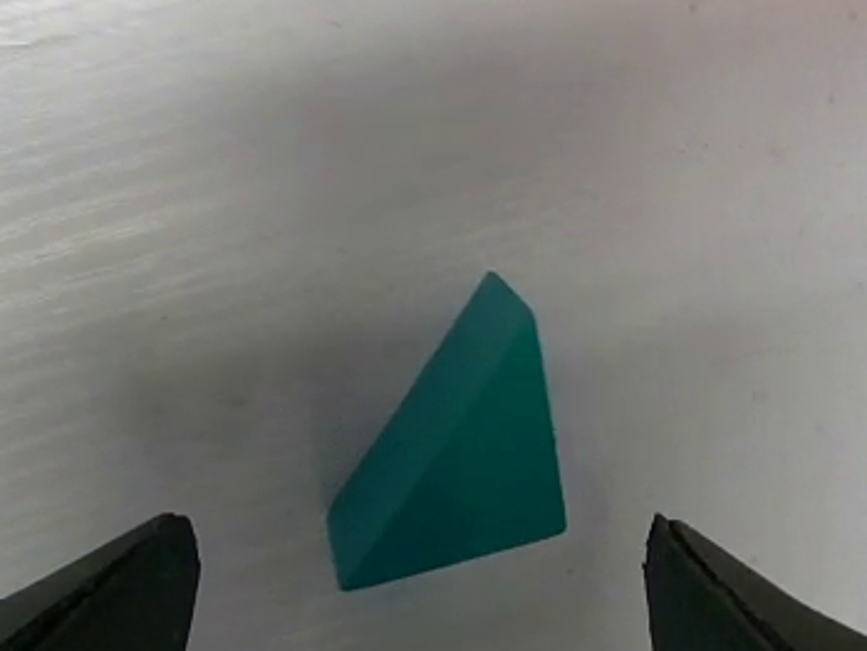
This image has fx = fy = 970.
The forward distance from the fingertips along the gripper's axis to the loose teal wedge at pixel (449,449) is 1 cm.
